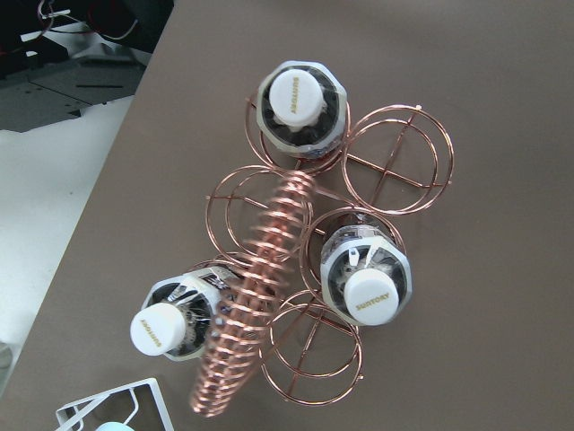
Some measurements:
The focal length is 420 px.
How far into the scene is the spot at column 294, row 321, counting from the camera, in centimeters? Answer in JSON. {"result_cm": 44.6}
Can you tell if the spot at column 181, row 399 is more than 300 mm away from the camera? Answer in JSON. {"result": true}
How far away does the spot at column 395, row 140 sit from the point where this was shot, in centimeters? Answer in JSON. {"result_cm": 42.6}
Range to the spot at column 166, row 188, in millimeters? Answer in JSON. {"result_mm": 458}
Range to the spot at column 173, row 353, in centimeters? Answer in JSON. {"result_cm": 31.9}
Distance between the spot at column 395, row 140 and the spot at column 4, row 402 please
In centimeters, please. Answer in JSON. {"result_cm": 54.7}
